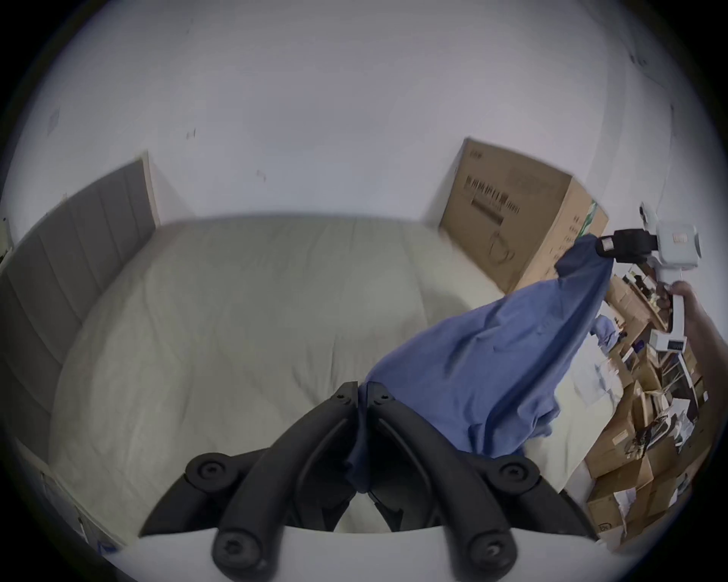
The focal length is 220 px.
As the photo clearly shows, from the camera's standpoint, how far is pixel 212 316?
0.417 m

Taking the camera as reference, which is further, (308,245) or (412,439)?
(308,245)

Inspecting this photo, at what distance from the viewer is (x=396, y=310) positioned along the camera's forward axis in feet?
1.762

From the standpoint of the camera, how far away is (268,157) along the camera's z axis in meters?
0.730

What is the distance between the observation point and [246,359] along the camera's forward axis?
0.365 metres

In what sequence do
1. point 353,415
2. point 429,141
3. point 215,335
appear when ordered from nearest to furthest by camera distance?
point 353,415
point 215,335
point 429,141

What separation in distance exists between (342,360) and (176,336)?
1.251 ft

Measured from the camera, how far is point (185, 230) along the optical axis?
68.7 centimetres

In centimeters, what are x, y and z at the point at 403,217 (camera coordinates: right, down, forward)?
(20.2, -38.7, 106.2)

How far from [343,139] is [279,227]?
1.505 feet

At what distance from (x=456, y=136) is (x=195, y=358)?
4.163ft

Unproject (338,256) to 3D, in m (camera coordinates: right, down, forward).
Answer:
(-0.083, -0.113, 0.682)

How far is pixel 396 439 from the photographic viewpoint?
66 mm

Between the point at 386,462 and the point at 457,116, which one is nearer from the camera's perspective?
the point at 386,462

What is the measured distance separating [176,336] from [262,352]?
0.735 feet

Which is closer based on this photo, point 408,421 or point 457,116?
point 408,421

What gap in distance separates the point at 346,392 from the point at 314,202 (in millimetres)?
964

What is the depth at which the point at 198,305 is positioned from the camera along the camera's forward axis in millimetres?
430

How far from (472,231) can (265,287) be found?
0.863m

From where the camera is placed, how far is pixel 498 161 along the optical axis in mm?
657

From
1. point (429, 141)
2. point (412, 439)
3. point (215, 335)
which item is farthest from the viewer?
point (429, 141)

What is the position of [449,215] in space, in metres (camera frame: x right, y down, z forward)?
(0.447, -0.404, 1.035)

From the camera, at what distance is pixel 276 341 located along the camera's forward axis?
0.409 meters
